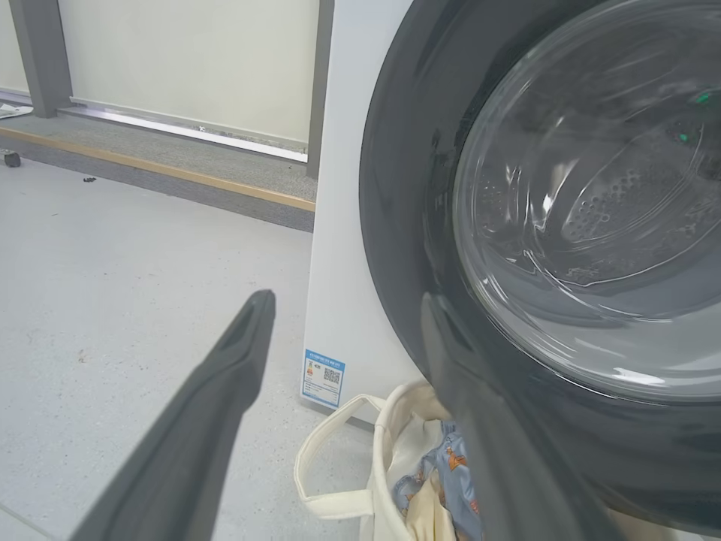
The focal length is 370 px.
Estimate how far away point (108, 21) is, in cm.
127.7
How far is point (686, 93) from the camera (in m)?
0.296
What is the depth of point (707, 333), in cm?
36.6
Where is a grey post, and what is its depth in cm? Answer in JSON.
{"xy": [41, 52], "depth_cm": 133.0}
